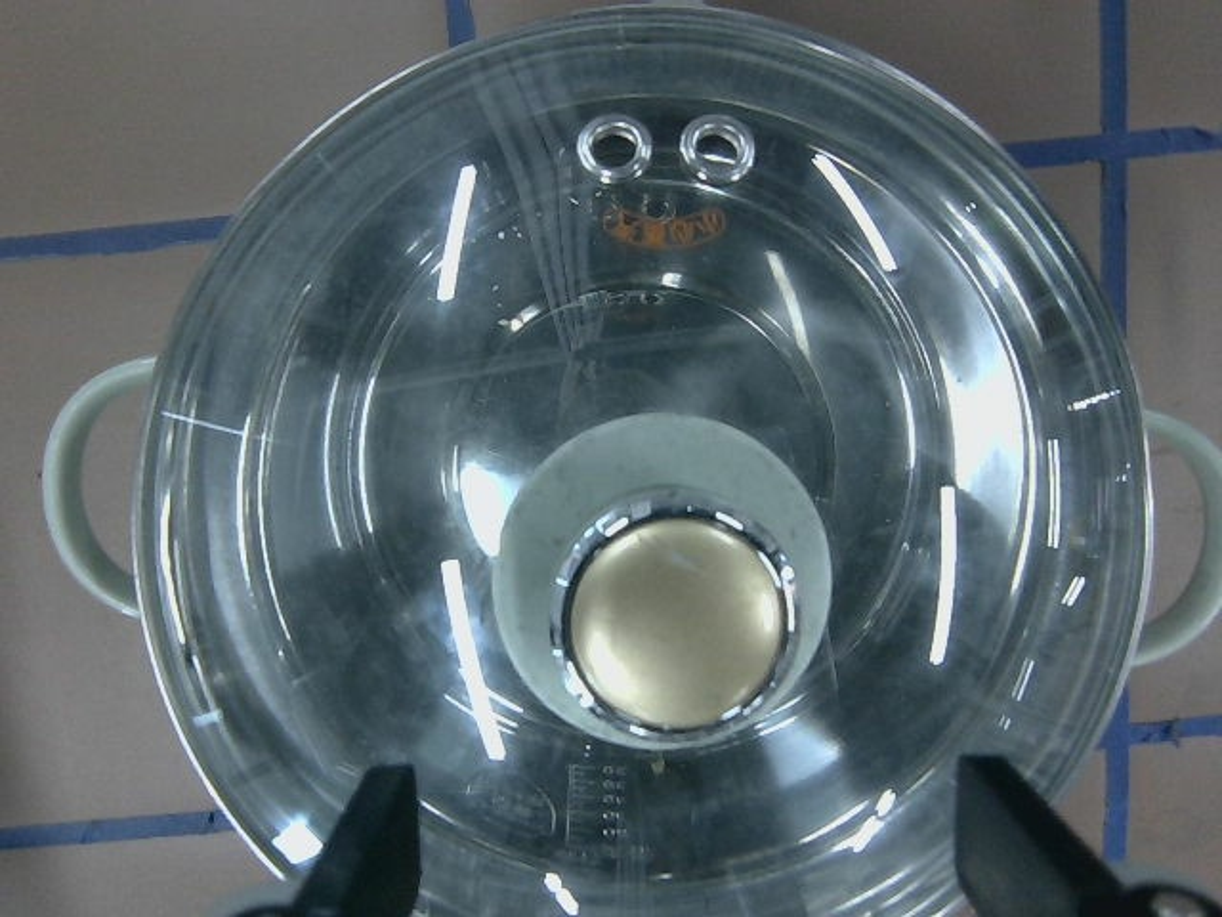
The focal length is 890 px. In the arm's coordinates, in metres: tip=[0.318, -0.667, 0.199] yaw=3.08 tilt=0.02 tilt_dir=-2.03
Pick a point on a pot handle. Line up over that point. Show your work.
Pot handle: pixel (79, 545)
Where the gripper would land: (641, 560)
Error right in the picture ≈ -0.148 m
Error up in the picture ≈ 0.032 m
Picture right, in the arm's axes = (cos(yaw), sin(yaw)) = (cos(3.08), sin(3.08)) = (-0.998, 0.062)
Picture up, in the arm's axes = (-sin(yaw), cos(yaw)) = (-0.062, -0.998)
Move = error right × picture right + error up × picture up = -0.148 × (-0.998, 0.062) + 0.032 × (-0.062, -0.998) = (0.146, -0.041) m
New position = tip + move = (0.318, -0.667) + (0.146, -0.041) = (0.464, -0.708) m
Length of the move = √(0.146² + (-0.041)²) = 0.152 m
Already lined up (within 0.02 m)? 0.152 ≥ 0.02, so no
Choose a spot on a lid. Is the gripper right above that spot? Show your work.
Lid: pixel (646, 459)
Where the gripper would land: (641, 560)
Error right in the picture ≈ -0.004 m
Error up in the picture ≈ 0.056 m
Picture right, in the arm's axes = (cos(yaw), sin(yaw)) = (cos(3.08), sin(3.08)) = (-0.998, 0.062)
Picture up, in the arm's axes = (-sin(yaw), cos(yaw)) = (-0.062, -0.998)
Move = error right × picture right + error up × picture up = -0.004 × (-0.998, 0.062) + 0.056 × (-0.062, -0.998) = (0.001, -0.056) m
New position = tip + move = (0.318, -0.667) + (0.001, -0.056) = (0.319, -0.723) m
Length of the move = √(0.001² + (-0.056)²) = 0.056 m
Lined up (within 0.02 m)? 0.056 ≥ 0.02, so no
